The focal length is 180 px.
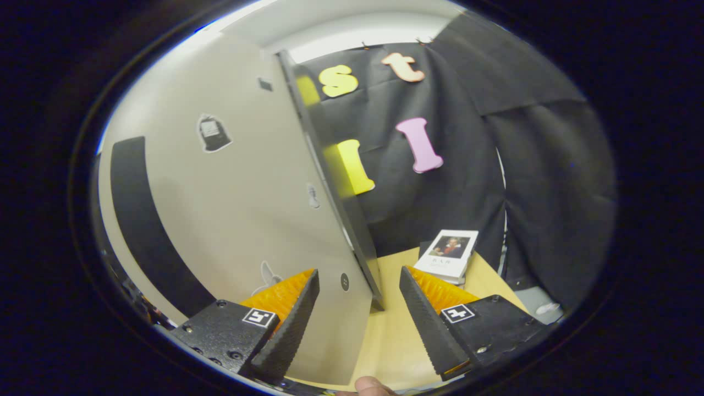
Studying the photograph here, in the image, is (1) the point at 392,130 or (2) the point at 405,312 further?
(1) the point at 392,130

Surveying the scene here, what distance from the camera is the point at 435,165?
32.12 inches

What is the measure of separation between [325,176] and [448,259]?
1.512 feet

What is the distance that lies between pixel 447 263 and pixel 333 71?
1.248 metres

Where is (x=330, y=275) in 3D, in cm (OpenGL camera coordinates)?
(-3.8, -13.6, -26.8)

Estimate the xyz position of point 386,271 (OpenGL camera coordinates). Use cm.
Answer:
(13.8, -32.7, -68.2)

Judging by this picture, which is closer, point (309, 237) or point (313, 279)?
point (313, 279)

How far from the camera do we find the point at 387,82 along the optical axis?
2.577 ft

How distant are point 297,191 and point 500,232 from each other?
45.68 inches

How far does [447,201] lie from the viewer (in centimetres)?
83.8

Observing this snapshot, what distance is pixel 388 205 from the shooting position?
0.870 m

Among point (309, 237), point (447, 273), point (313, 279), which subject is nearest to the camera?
point (313, 279)

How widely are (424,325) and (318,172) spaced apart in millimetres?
323

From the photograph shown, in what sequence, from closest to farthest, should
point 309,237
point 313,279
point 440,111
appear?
point 313,279, point 309,237, point 440,111

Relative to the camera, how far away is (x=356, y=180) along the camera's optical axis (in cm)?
88.2

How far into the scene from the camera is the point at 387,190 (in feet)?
2.837

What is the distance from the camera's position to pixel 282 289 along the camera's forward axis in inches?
4.18

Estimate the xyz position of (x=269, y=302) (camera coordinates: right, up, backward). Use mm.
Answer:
(-53, -72, -85)

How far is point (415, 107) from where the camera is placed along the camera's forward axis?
2.584ft

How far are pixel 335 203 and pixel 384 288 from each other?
1.507 feet

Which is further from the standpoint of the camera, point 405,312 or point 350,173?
point 350,173

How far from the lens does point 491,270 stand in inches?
17.42

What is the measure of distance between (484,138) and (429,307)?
3.450 ft
